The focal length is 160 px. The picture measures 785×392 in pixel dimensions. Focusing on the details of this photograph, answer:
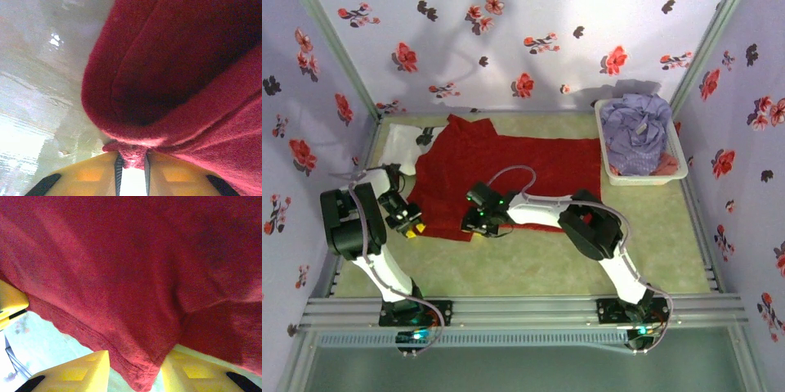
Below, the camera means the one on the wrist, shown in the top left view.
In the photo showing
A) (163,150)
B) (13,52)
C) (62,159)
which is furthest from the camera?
(62,159)

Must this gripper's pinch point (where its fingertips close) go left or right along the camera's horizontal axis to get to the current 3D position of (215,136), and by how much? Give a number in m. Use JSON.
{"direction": "right", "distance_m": 0.033}

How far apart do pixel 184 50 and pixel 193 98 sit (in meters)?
0.02

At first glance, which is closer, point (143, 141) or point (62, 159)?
point (143, 141)

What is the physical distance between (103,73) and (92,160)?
0.04 meters

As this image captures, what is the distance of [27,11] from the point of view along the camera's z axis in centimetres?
4.2

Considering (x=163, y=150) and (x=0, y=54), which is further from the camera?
(x=163, y=150)

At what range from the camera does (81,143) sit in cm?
8.5

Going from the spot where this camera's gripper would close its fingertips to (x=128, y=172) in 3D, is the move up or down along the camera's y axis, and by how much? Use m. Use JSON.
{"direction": "down", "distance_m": 0.020}

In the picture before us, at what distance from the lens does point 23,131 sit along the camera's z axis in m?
0.08

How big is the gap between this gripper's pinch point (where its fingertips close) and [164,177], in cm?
3.5

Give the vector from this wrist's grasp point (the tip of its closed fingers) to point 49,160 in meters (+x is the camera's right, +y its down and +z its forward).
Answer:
(-0.050, 0.008, 0.000)

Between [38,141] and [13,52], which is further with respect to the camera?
[38,141]

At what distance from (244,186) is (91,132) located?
102mm

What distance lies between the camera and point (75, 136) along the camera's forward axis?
3.17 inches

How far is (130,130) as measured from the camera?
61mm

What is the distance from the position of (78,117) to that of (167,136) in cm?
3.9

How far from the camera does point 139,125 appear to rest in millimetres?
66

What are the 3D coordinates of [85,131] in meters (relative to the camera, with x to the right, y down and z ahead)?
(-0.022, 0.016, 0.078)

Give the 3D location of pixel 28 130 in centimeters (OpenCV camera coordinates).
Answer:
(-4.8, 1.5, 7.6)

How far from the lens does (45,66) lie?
5.3cm

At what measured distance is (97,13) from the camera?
4.3 cm

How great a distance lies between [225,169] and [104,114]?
0.07m

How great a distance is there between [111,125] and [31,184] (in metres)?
0.10

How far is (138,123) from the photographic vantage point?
67 mm

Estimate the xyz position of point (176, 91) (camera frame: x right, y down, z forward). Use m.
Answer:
(0.018, -0.003, 0.062)

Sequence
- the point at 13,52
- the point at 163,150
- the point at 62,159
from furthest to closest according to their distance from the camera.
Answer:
the point at 62,159 > the point at 163,150 > the point at 13,52
